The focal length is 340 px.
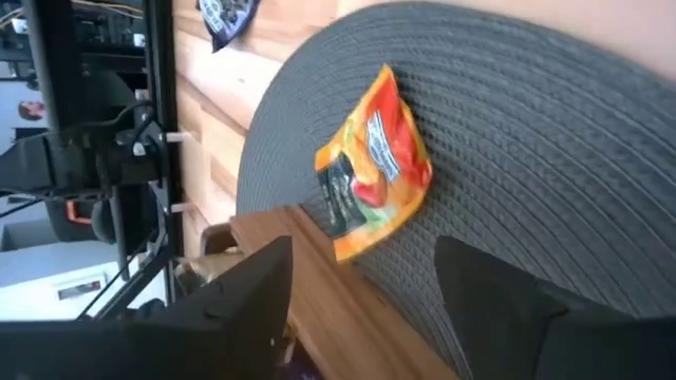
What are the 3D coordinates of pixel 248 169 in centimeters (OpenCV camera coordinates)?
(-7.3, -2.0, 29.2)

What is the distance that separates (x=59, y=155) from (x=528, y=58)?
497 mm

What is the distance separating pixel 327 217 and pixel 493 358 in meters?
0.14

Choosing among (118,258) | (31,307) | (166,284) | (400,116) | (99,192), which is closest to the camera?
(400,116)

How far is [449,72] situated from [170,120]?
427mm

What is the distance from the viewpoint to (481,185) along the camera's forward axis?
0.12m

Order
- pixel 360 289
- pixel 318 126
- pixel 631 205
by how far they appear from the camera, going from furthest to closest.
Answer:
pixel 318 126, pixel 360 289, pixel 631 205

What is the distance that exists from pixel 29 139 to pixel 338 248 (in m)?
0.43

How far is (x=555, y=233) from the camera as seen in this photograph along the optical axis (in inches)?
4.23

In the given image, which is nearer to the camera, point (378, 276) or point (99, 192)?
point (378, 276)

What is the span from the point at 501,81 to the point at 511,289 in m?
0.07

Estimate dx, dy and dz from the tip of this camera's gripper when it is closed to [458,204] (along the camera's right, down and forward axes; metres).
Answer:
(0.038, -0.014, 0.025)

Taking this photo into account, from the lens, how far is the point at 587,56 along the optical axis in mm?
95

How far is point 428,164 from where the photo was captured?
0.14 m

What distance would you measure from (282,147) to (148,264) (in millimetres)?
410

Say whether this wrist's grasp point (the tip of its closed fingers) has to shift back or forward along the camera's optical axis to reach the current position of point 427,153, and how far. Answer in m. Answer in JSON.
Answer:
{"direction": "forward", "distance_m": 0.029}

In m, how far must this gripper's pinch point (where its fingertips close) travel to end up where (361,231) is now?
0.06

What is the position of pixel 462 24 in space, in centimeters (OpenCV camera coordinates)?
(4.6, -6.1, 12.3)

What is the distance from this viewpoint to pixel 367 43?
161mm

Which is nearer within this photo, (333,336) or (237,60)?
(333,336)

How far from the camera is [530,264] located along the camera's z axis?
4.54 inches

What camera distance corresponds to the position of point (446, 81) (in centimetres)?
13.1

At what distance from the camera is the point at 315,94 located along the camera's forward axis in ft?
0.66

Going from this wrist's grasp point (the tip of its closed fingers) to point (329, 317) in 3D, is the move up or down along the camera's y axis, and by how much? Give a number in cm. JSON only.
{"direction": "down", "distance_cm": 4.0}

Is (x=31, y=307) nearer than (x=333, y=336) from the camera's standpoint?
No

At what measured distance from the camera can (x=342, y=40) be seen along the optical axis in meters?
0.17

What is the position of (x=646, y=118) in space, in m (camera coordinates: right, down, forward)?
(0.080, -0.019, 0.087)
